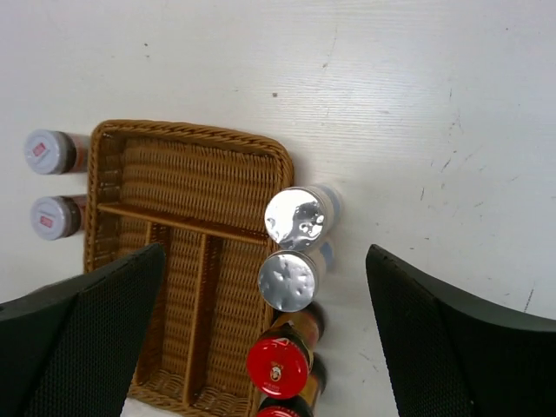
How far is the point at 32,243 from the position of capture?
0.603 m

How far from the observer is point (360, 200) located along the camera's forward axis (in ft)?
1.439

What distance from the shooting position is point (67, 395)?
85 millimetres

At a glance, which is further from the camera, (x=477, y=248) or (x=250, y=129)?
(x=250, y=129)

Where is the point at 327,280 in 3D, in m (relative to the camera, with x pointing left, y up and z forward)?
(-0.067, -0.090, 0.463)

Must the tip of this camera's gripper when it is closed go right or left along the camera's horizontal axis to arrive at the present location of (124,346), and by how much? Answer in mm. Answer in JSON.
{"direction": "left", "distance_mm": 46}

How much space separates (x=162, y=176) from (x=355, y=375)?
0.398 meters

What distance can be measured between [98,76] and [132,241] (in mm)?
264

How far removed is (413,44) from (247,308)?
0.407 m

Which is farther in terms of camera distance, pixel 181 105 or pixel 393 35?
pixel 181 105

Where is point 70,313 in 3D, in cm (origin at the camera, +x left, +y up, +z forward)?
(5.3, -2.5, 8.6)

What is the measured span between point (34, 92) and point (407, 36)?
0.586 m

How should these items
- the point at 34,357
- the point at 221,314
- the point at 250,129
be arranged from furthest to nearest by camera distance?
1. the point at 221,314
2. the point at 250,129
3. the point at 34,357

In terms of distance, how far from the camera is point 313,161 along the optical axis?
1.475 feet

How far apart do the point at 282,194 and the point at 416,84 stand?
0.231 m

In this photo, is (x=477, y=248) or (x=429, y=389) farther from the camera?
(x=477, y=248)

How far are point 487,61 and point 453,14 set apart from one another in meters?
0.067

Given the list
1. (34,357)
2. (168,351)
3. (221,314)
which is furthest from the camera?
(168,351)

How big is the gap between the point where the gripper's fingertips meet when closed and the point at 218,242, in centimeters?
34.0

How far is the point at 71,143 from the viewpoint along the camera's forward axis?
1.541ft

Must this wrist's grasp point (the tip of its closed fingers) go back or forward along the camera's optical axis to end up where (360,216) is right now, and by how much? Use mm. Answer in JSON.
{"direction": "forward", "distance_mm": 291}

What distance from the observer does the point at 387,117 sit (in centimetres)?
41.9

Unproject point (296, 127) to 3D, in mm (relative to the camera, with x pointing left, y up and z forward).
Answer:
(-25, 114, 451)

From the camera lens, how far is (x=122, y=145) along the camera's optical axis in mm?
509

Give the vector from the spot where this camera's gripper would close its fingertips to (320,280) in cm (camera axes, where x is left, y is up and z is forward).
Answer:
(-4.7, -4.8, 18.3)

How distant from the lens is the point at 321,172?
448 mm

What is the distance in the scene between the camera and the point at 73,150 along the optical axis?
0.470 meters
